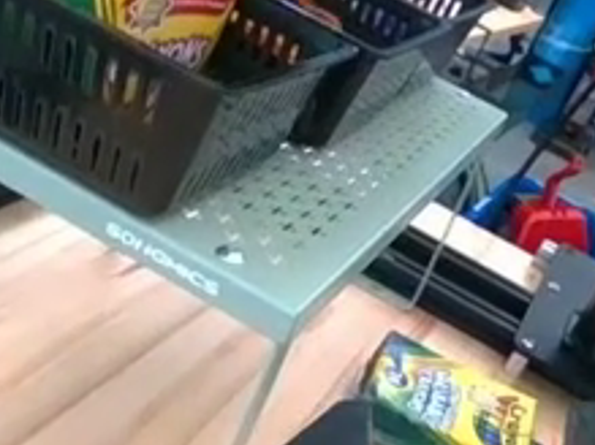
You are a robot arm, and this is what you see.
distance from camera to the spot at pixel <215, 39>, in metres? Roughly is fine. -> 0.33 m.
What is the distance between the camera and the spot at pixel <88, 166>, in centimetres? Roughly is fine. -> The depth is 28 cm.
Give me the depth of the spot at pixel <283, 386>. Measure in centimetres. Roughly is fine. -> About 48 cm.
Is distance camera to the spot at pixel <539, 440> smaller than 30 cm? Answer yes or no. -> No.
